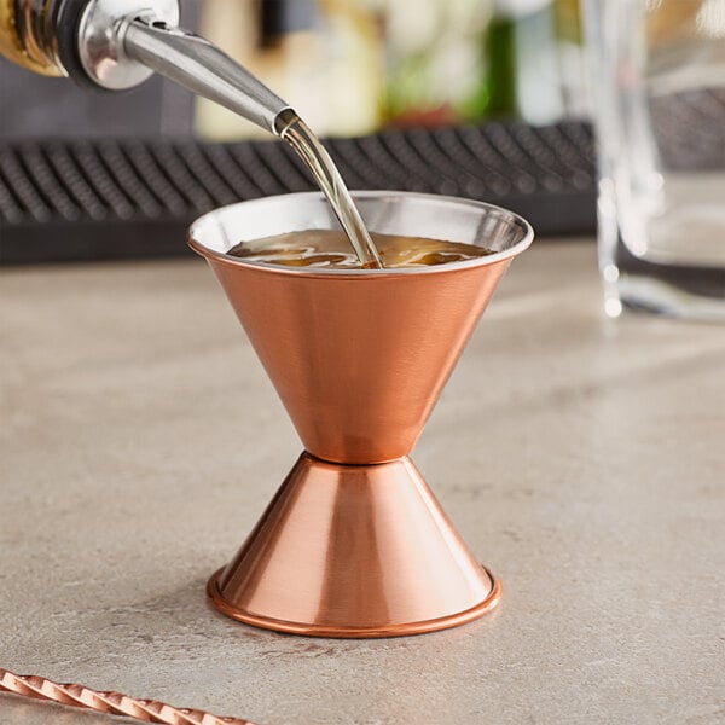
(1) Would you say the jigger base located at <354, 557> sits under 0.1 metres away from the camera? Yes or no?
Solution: no
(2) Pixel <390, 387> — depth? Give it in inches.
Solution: 14 inches
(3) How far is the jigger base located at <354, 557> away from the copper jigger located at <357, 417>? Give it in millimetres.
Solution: 22 millimetres
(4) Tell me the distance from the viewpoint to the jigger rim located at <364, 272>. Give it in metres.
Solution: 0.33 metres
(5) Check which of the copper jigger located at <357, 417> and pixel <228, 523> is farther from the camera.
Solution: pixel <228, 523>
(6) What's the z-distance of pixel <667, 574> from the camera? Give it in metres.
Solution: 0.38 metres
